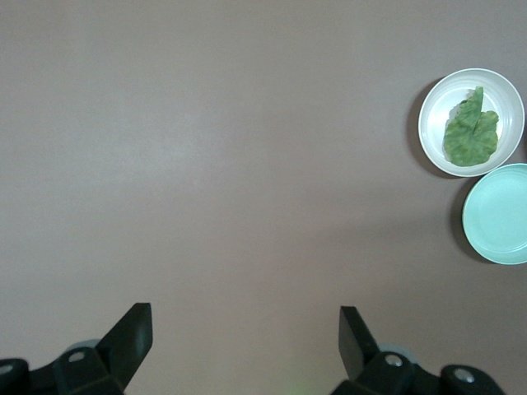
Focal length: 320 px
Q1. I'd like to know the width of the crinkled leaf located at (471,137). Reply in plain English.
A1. That'd be about 3.6 inches.

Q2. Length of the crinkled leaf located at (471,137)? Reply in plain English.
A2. Estimated 5.1 inches.

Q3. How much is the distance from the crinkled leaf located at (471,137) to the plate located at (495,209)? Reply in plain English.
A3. About 6.1 inches, straight-line.

